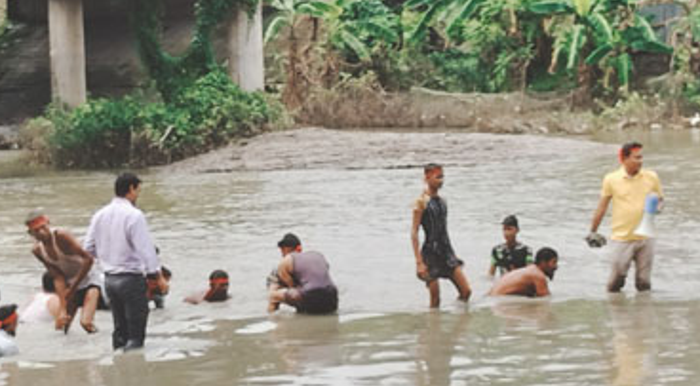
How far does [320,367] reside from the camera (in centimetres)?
1122

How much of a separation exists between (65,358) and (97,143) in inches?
671

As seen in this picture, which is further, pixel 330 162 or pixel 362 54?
pixel 362 54

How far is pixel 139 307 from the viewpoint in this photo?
1180cm

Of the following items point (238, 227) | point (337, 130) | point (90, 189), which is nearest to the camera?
point (238, 227)

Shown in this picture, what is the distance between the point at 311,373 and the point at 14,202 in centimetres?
1266

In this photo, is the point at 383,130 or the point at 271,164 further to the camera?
the point at 383,130

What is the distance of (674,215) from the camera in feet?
62.7

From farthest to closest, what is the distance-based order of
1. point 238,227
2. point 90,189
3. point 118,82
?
point 118,82, point 90,189, point 238,227

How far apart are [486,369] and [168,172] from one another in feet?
56.5

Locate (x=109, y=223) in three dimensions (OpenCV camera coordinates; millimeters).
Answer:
(-1765, 223, 11519)

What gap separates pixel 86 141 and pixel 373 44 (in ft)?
28.4

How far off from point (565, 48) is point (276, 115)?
6.64 meters

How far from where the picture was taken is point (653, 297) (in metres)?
13.8

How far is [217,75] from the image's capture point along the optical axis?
30196 mm

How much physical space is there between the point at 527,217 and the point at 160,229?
4.54 m

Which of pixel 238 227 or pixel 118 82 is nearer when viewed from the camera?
pixel 238 227

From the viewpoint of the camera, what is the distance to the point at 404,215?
65.5ft

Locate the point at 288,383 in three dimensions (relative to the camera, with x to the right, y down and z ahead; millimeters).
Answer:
(-422, 1295, 10747)

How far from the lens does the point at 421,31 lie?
35.1 metres

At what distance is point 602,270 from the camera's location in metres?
15.5

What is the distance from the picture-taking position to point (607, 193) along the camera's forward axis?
529 inches

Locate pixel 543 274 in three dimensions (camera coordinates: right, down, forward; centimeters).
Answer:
(173, 73, 1412)
